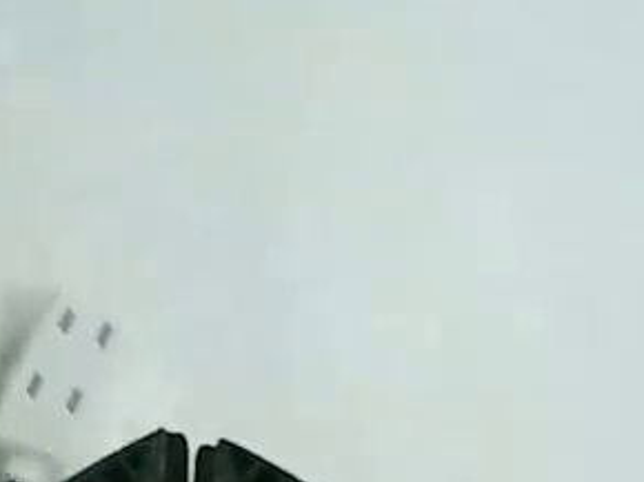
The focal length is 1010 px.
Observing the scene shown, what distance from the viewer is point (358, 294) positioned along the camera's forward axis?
1.136 feet

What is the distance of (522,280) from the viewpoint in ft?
1.201

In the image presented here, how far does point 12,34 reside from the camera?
356mm

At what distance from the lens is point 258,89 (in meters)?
0.372

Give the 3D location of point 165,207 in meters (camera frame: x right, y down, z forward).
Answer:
(-0.054, -0.012, 0.343)

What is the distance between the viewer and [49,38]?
0.359 meters

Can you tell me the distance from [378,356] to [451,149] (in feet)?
0.292

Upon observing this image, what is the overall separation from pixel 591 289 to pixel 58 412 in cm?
19.3

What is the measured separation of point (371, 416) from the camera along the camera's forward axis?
0.328 metres

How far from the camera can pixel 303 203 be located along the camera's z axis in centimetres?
35.6

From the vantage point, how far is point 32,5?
0.363m

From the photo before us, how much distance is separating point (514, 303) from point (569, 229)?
0.130ft

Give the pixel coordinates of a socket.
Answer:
(58, 369)

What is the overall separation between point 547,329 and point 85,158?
0.561ft

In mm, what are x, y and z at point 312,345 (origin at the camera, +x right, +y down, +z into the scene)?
(-3, 35, 334)
